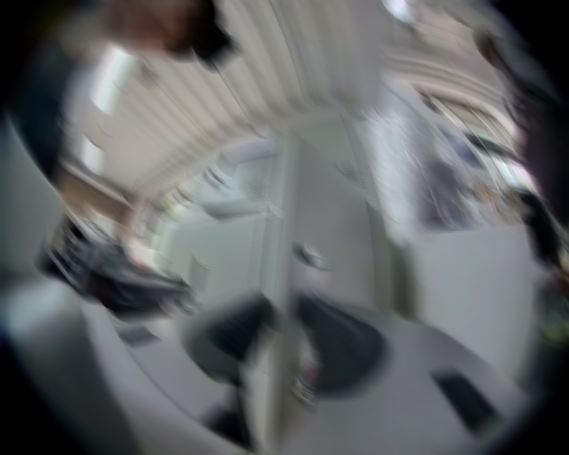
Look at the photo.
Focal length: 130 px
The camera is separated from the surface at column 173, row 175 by 2.167 metres.
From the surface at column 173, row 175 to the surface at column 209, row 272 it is 2.988 metres.
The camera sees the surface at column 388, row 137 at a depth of 0.396 metres.
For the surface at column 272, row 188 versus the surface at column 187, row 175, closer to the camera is the surface at column 272, row 188.
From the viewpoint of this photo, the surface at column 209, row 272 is 0.382 metres away.
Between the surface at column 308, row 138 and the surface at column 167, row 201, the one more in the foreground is the surface at column 308, row 138.
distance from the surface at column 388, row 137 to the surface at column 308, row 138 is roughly 0.325 metres
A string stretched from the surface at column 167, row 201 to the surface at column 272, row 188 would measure 3.832 metres.
